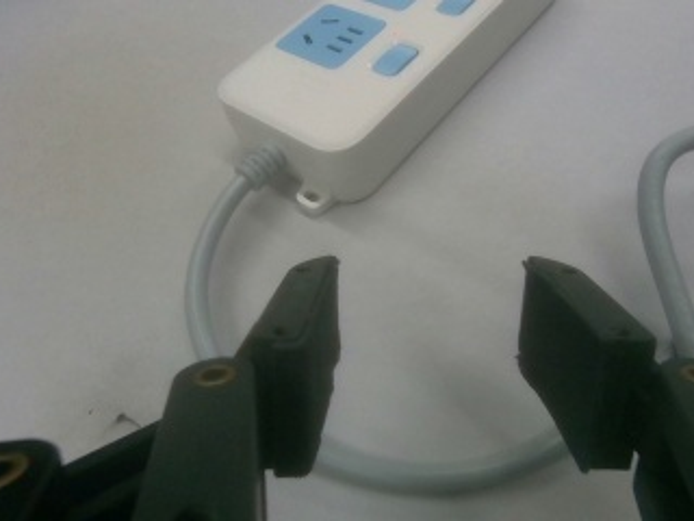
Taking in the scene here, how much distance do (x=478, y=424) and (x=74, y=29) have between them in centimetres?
30.9

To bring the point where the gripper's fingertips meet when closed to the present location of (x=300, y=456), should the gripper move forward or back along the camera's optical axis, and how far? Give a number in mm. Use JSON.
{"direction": "back", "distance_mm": 36}

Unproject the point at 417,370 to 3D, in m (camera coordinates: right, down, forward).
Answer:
(0.022, 0.033, 0.141)

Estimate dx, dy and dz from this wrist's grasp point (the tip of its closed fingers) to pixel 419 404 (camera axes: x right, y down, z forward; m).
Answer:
(0.002, 0.036, 0.025)

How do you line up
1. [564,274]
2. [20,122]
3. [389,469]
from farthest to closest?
1. [20,122]
2. [389,469]
3. [564,274]

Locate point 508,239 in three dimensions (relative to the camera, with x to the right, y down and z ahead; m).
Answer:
(0.056, -0.007, 0.158)

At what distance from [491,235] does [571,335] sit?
0.090 meters

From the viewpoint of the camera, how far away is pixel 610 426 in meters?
0.068

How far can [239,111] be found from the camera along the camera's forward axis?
0.580ft

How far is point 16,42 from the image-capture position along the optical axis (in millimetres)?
290

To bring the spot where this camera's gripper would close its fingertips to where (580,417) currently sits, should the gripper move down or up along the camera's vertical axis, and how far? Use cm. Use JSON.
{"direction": "down", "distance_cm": 1.9}

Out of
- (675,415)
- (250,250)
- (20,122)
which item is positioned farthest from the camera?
(20,122)

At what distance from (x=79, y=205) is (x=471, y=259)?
163 millimetres

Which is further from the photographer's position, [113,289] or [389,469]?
[113,289]

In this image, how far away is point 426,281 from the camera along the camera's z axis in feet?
0.512

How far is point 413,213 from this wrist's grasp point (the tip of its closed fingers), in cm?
6.5

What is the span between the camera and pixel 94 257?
0.190 metres

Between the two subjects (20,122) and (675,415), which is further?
(20,122)

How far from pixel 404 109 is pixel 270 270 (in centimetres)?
7.4

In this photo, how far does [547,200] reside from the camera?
163 millimetres

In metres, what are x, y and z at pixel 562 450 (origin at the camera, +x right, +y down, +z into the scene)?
(0.057, 0.050, 0.120)

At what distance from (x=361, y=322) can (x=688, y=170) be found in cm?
12.8

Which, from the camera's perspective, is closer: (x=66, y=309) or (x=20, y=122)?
(x=66, y=309)

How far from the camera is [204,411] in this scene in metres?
0.063

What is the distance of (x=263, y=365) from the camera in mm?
72

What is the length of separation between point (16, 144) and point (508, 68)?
0.232 m

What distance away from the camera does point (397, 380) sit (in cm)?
14.1
